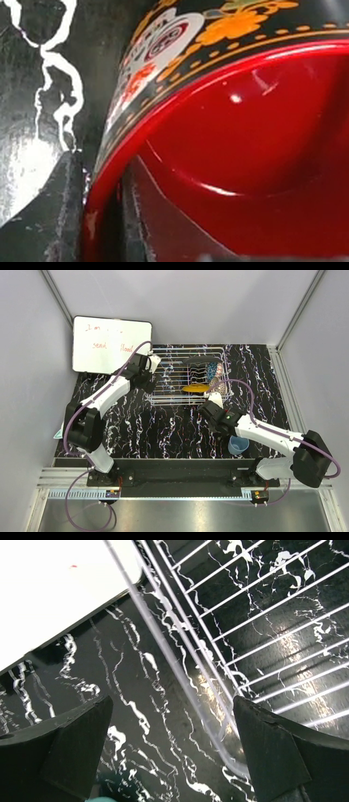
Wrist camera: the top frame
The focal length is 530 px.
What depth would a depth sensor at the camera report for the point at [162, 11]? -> 17.9 centimetres
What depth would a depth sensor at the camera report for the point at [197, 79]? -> 10.7 centimetres
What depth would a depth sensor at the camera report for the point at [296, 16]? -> 11.7 centimetres
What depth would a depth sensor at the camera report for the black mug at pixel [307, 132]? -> 19.6 centimetres
